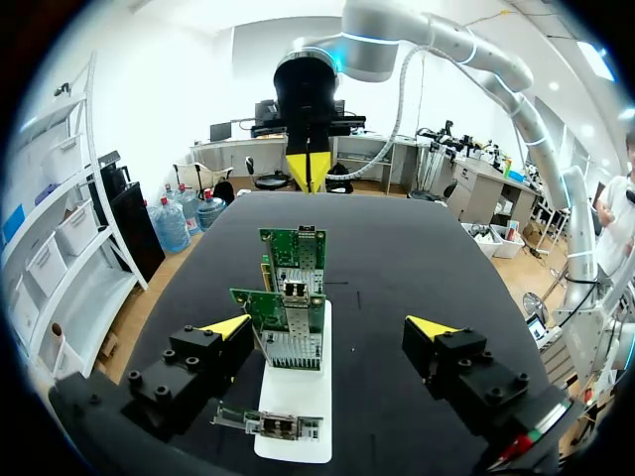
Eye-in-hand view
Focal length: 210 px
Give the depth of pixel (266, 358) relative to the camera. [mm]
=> Its depth is about 185 millimeters.
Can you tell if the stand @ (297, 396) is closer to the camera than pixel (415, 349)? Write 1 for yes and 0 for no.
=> 0
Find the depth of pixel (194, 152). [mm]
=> Looks like 2177 millimeters.
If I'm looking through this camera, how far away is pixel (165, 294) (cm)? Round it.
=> Approximately 29 centimeters.
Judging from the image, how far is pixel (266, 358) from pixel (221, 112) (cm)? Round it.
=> Close to 337 centimeters.
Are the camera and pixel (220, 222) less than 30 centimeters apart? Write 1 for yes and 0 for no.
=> 0
